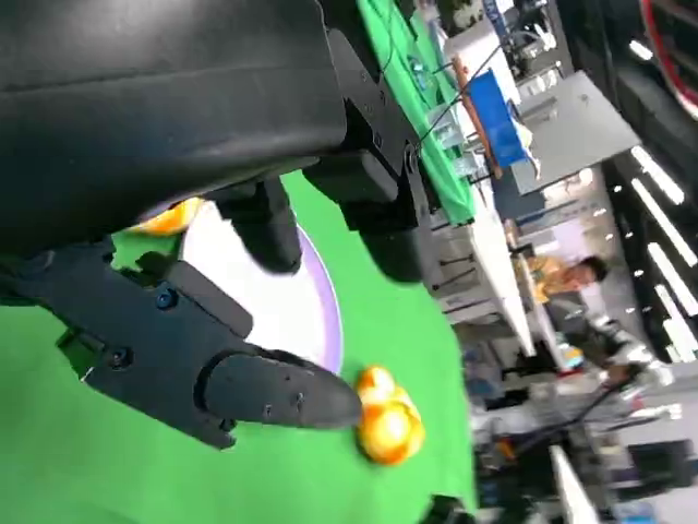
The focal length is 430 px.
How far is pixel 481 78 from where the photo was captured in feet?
3.392

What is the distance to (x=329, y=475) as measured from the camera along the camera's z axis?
1.238 ft

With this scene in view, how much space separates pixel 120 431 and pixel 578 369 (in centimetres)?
289.0

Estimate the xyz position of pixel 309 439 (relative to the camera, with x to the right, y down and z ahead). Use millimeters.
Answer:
(-40, 153, 372)

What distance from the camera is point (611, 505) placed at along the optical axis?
8.570ft

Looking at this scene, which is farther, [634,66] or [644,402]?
[634,66]

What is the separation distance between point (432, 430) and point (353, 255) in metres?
0.270

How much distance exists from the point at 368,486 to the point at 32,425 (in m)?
0.310

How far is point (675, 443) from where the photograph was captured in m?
2.672

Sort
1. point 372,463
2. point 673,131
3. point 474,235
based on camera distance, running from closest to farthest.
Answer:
point 372,463 < point 474,235 < point 673,131

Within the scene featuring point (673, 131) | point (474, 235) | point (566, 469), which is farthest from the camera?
point (673, 131)

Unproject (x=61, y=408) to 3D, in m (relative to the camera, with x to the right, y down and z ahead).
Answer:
(-0.148, 0.073, 0.214)

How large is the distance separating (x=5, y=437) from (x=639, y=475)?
3470 millimetres

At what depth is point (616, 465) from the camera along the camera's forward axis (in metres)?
2.816

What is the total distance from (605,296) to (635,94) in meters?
2.374

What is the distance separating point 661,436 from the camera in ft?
9.173

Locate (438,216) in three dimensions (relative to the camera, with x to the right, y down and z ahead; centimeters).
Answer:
(21.6, -12.1, 110.7)

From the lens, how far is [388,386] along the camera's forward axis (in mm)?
472

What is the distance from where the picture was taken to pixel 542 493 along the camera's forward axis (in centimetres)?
249.2

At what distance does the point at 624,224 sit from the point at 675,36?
194.4cm

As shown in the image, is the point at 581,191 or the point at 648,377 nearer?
the point at 648,377

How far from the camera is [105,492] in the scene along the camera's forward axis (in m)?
0.217
